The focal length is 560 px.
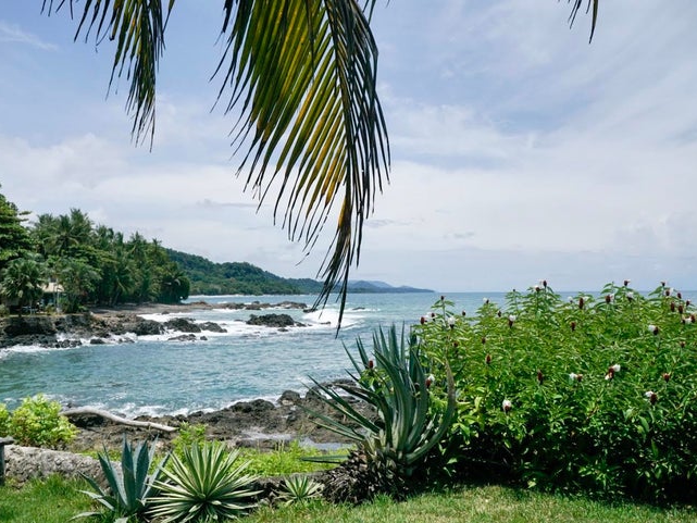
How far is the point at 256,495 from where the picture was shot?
202 inches

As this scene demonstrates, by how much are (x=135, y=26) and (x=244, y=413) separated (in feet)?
48.6

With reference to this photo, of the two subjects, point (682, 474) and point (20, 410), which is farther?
point (20, 410)

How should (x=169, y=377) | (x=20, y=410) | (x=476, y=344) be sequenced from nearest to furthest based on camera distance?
(x=476, y=344)
(x=20, y=410)
(x=169, y=377)

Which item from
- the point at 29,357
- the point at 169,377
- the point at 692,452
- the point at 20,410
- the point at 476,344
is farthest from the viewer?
the point at 29,357

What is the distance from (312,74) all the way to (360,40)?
148 mm

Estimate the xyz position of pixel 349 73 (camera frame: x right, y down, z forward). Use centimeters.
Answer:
(0, -48, 141)

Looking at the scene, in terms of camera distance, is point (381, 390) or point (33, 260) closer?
point (381, 390)

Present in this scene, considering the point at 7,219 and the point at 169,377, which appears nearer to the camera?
the point at 169,377

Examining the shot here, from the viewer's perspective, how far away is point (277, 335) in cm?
4674

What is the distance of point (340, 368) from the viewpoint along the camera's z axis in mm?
26702

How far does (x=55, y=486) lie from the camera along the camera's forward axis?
20.6ft

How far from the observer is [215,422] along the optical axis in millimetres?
15111

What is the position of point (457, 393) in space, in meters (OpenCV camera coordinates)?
(1.03, 1.25, 5.32)

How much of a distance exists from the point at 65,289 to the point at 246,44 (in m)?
60.1

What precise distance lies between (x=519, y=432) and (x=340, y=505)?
1.65 m

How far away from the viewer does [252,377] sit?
24.2 m

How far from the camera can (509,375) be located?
5163 millimetres

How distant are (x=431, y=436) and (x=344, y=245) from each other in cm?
431

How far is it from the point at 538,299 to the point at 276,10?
5.23 m

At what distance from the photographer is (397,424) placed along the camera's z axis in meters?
5.30

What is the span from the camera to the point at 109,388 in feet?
72.0

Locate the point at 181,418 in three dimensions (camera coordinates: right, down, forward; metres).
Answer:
(-4.58, 4.28, 15.17)
